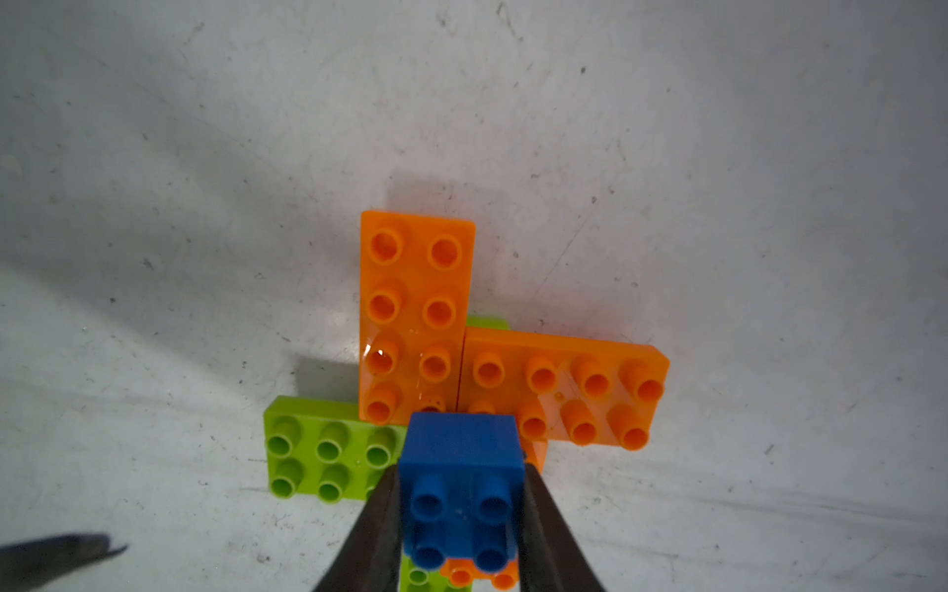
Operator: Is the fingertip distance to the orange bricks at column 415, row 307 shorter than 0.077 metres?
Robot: yes
